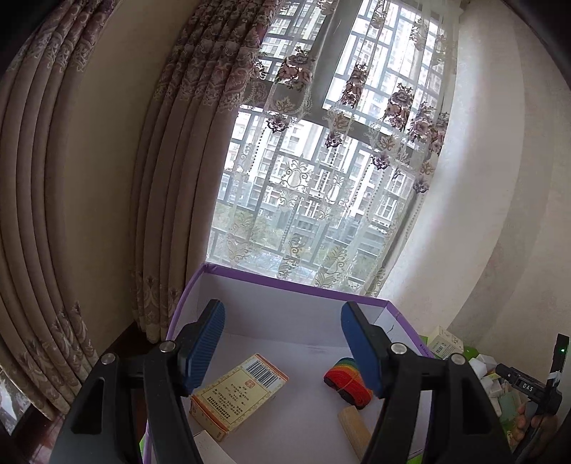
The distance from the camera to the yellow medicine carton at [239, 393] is one hundred seventy-eight millimetres.
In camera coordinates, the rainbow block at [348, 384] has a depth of two hundred forty-five millimetres.
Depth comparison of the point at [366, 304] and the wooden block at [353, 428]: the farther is the point at [366, 304].
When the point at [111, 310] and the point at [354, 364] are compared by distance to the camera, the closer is the point at [354, 364].
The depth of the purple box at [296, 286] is two hundred eighty-eight millimetres.
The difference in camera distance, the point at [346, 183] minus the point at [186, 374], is six hundred thirty-nine millimetres.
